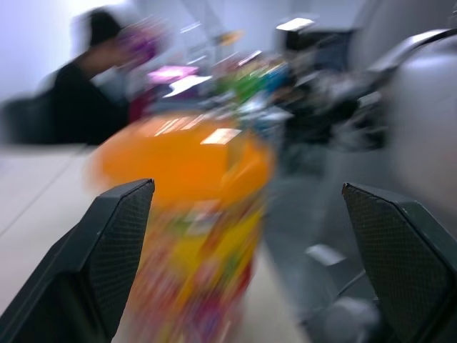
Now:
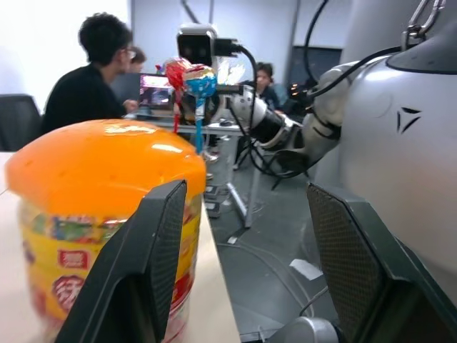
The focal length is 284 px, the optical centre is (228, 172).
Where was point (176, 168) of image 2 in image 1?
[249, 165]
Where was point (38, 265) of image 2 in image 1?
hidden
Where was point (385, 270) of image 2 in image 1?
on the gripper
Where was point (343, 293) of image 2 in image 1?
on the gripper
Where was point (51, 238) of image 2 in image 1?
hidden
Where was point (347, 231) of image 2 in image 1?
on the gripper
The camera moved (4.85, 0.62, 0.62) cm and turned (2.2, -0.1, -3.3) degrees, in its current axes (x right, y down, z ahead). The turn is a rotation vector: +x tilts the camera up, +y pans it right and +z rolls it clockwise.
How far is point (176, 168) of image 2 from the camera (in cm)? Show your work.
In image 1: (249, 165)
Lens distortion: small
Corrected for the turn = (249, 165) rotated by (-2.2, 0.1, 3.3) degrees = (250, 177)
Shift in x = 250 - 176 = 74 px
Pixels from centre = 250 - 228 = 22 px
Depth = (focal length * move right - pixels from centre * move ahead) / shift = (284 * 4.85 - 22 * 0.62) / 74 = (1377.4 - 13.64) / 74 = 1363.76 / 74 = 18.4 cm
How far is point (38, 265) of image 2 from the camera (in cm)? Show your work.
In image 1: hidden, so can't triangulate
Depth by eye ~ 17.7 cm
